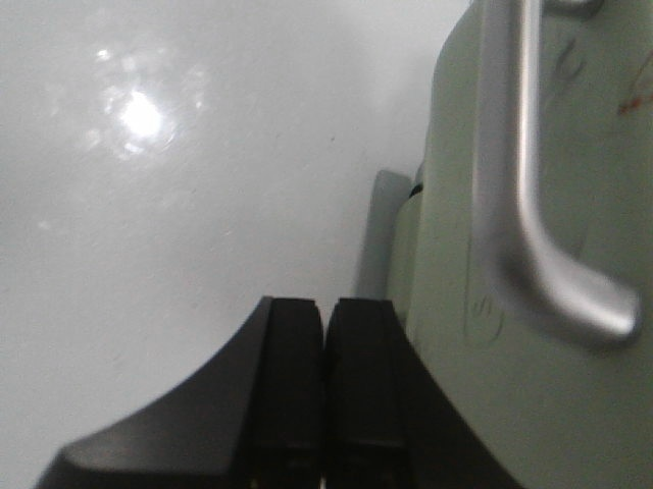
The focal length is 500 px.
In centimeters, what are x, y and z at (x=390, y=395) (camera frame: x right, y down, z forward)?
(1.0, 2.8, 8.1)

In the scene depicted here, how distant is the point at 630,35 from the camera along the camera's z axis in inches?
6.75

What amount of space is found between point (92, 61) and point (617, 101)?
302mm

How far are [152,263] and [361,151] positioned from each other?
0.593 feet

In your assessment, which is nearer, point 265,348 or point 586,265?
point 265,348

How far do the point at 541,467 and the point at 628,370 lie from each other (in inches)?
1.70

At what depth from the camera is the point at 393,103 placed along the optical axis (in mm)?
423

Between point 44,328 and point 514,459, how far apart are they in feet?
0.790

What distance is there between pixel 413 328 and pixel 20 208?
0.749 feet

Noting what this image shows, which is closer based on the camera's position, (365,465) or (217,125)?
(365,465)

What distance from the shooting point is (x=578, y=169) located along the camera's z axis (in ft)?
0.574

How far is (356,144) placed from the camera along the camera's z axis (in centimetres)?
39.6

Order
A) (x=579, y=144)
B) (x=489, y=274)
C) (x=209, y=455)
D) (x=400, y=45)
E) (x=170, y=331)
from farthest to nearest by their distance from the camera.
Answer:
(x=400, y=45)
(x=170, y=331)
(x=579, y=144)
(x=489, y=274)
(x=209, y=455)

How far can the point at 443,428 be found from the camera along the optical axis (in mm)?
75

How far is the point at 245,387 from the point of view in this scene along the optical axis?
8.0 cm

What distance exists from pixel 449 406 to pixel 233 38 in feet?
1.151

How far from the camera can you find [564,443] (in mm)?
150

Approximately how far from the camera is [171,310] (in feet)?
0.995

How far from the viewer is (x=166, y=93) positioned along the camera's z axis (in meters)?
0.341

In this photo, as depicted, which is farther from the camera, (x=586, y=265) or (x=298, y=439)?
(x=586, y=265)

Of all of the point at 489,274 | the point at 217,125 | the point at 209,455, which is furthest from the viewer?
the point at 217,125

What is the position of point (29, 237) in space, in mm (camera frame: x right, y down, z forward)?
(-167, 9, 283)

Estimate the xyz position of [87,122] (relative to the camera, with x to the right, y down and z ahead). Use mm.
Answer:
(-150, -62, 314)
